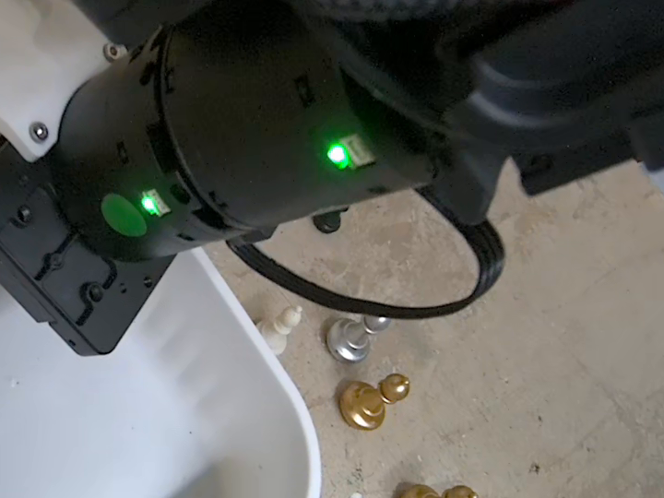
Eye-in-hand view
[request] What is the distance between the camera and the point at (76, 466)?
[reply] 10 inches
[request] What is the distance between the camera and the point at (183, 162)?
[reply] 6 inches
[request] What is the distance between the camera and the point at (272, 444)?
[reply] 10 inches
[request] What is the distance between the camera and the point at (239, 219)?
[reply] 6 inches
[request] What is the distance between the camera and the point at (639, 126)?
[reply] 4 inches
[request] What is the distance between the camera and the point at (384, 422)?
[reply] 14 inches
